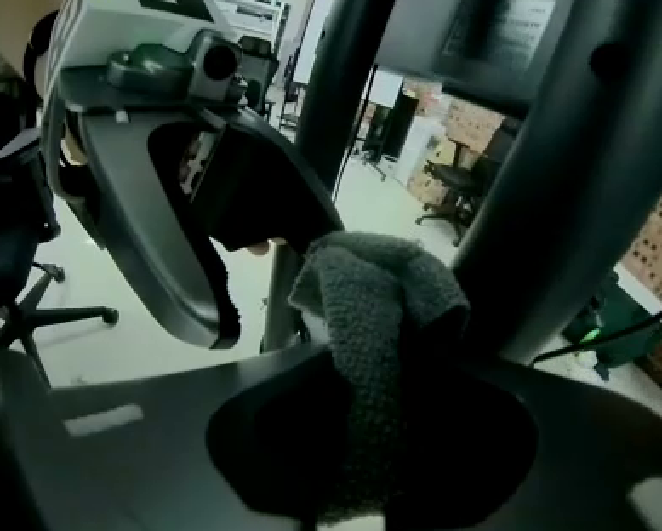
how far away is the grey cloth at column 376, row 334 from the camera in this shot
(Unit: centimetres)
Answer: around 9.0 centimetres
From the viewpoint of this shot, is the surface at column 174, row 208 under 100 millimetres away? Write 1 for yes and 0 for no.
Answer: 1
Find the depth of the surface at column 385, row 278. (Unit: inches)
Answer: around 3.9 inches
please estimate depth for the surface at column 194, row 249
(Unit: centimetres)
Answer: around 7.8 centimetres
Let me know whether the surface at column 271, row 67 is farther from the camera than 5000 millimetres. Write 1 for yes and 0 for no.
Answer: 0
